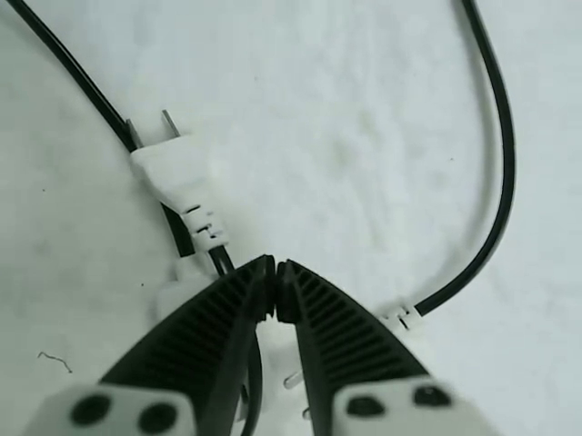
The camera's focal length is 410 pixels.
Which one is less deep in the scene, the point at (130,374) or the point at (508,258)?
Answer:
Of the point at (130,374) and the point at (508,258), nearest the camera position is the point at (130,374).
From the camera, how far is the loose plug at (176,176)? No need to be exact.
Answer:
The camera is separated from the loose plug at (176,176) by 142 millimeters.
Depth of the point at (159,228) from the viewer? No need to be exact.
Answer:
The point at (159,228) sits 156 millimeters from the camera.
